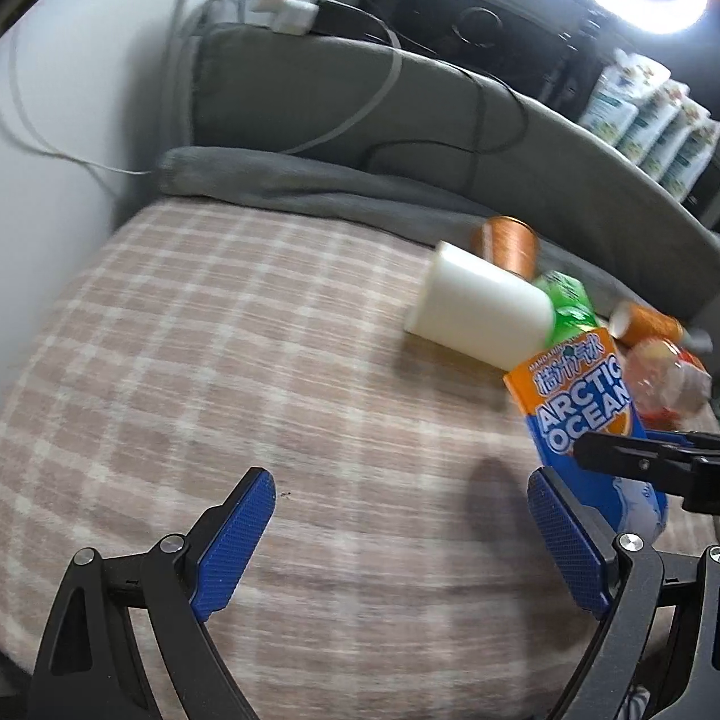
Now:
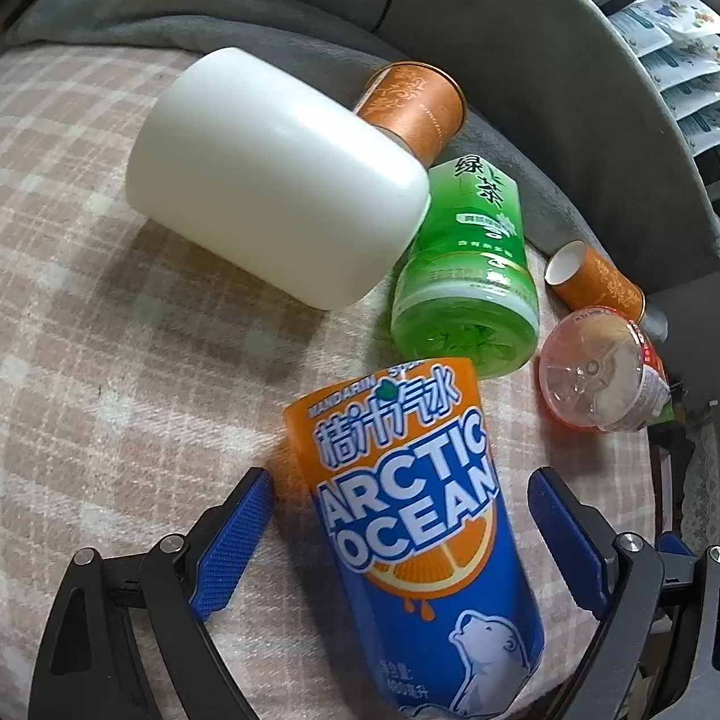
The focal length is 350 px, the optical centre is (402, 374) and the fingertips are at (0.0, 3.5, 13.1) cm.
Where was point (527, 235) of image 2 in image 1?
[594, 310]
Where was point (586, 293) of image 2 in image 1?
[638, 334]
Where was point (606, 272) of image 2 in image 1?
[648, 316]
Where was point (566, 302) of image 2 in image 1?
[627, 344]
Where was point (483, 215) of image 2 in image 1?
[570, 306]
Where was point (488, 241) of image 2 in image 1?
[577, 320]
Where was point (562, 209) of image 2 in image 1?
[608, 283]
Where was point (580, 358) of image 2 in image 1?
[644, 374]
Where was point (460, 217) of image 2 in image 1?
[560, 312]
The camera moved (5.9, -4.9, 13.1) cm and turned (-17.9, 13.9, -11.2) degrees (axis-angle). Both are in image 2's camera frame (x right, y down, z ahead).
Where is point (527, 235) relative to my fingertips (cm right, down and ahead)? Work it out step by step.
Match in image 1: (594, 310)
Lens distortion: too large to triangulate
Depth ≈ 28.3 cm
Right of the camera ≈ 11.2 cm
Down from the camera ≈ -12.5 cm
From the fingertips = (right, down, depth) − fingertips = (11.2, -12.5, 28.3) − (0.0, 3.5, 13.1) = (11.2, -16.0, 15.2) cm
Would closing now pinch that exact spot? no
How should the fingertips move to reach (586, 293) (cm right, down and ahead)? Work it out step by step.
Match in image 1: (638, 334)
Lens distortion: too large to triangulate
Depth ≈ 26.0 cm
Right of the camera ≈ 15.4 cm
Down from the camera ≈ -6.8 cm
From the fingertips = (right, down, depth) − fingertips = (15.4, -6.8, 26.0) − (0.0, 3.5, 13.1) = (15.4, -10.3, 12.9) cm
Would closing now pinch that exact spot? no
